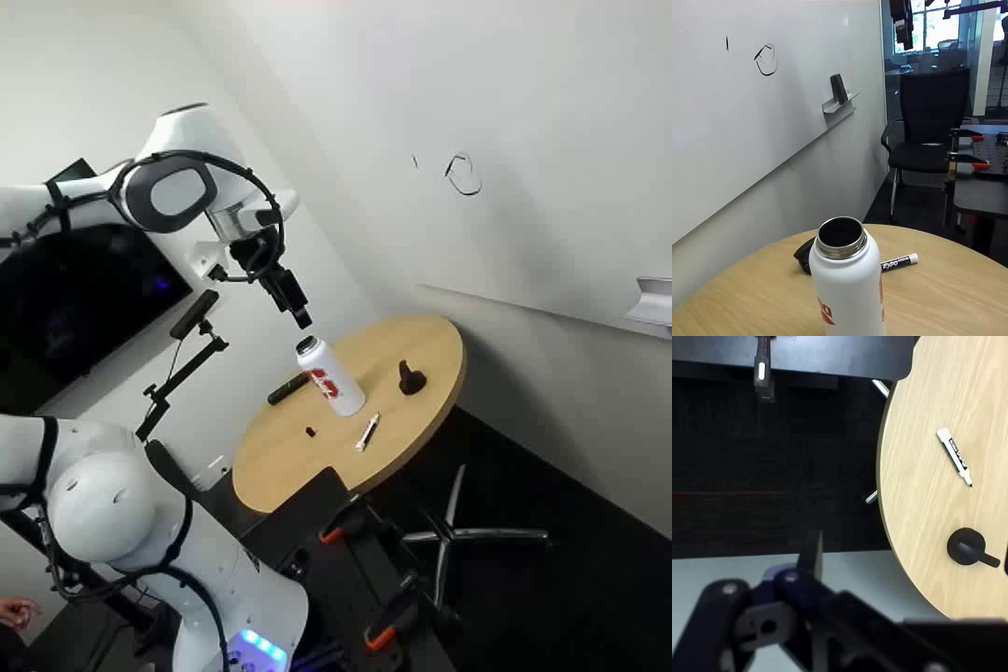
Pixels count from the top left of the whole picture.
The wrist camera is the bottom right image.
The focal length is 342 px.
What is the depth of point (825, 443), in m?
1.28
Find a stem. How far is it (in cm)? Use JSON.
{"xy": [967, 546], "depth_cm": 59.6}
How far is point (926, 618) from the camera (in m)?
0.84
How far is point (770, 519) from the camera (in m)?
1.30
